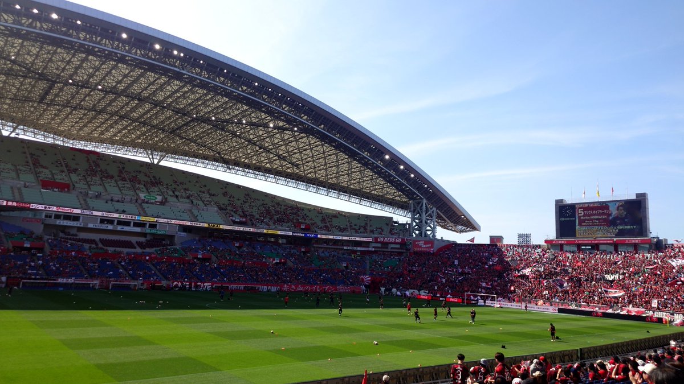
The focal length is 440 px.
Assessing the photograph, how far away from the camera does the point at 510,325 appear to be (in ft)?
126

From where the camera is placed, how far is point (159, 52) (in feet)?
142

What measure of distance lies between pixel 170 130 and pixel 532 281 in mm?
58860

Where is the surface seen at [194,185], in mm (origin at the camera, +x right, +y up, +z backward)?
(-26444, 1125, -78812)

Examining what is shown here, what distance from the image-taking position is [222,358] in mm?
19891

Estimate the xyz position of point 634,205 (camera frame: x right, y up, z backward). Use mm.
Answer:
(42657, -1914, -64125)

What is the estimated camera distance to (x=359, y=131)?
207ft

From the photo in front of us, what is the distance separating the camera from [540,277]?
6688 centimetres

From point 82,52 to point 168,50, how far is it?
25.0 ft

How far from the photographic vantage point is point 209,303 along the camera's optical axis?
40719 mm

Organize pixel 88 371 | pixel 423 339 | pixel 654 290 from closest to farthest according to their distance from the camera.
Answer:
pixel 88 371, pixel 423 339, pixel 654 290

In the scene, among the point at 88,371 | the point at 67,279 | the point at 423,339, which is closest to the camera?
the point at 88,371

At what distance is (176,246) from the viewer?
64.7 metres

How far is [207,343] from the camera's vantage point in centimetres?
2273

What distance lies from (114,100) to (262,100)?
63.0ft

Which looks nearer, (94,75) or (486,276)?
(94,75)

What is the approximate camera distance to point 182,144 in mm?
71375

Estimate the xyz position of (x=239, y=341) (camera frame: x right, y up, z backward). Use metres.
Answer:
(-5.60, -8.17, -24.02)

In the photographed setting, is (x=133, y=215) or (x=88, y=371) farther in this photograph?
(x=133, y=215)

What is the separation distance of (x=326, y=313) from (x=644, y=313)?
35.5 meters

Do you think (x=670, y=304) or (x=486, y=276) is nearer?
(x=670, y=304)

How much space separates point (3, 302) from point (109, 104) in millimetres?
32139

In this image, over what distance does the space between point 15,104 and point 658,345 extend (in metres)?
73.6
